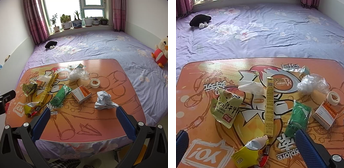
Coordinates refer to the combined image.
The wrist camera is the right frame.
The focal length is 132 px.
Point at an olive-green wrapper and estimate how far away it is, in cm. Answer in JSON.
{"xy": [226, 108], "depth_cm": 23.6}
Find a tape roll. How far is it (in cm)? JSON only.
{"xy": [334, 98], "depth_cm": 28.4}
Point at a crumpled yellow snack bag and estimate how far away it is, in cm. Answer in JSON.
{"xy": [250, 155], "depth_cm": 18.7}
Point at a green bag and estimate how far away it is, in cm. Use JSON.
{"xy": [298, 117], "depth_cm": 25.2}
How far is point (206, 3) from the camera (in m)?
1.311
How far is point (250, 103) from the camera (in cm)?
28.9
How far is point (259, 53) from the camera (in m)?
0.837
